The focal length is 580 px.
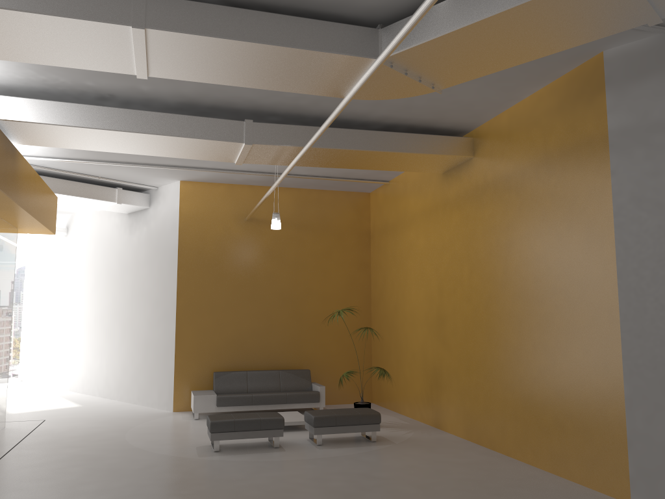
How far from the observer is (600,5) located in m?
4.38

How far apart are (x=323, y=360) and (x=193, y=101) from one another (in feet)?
21.0

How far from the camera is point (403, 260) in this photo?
10.8 meters

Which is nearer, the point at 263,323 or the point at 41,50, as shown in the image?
the point at 41,50

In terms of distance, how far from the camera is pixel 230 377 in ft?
35.9

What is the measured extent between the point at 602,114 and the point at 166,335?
868 cm

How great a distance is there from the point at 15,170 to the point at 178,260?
4.11m

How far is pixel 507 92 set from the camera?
7.07 m

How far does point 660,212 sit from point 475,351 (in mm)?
3446

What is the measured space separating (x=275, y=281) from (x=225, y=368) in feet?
6.48

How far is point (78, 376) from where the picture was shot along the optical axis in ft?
45.8

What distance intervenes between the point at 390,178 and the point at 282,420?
541 centimetres

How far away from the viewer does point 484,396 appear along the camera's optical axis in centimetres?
793

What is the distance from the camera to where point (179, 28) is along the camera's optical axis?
188 inches

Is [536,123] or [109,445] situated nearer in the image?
[536,123]

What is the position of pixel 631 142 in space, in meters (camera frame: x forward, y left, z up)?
(5.71, -2.96, 1.06)

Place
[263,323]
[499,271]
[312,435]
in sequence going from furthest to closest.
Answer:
[263,323]
[312,435]
[499,271]

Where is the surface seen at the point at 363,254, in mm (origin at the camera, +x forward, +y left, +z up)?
(12420, -665, -105)

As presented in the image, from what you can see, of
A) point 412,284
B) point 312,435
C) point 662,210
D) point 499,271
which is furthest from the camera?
point 412,284

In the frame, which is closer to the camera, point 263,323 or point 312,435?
point 312,435

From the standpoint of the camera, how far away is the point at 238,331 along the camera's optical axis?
11476mm

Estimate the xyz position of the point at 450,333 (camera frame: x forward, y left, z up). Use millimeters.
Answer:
(8933, -1828, -1304)

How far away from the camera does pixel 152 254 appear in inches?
473
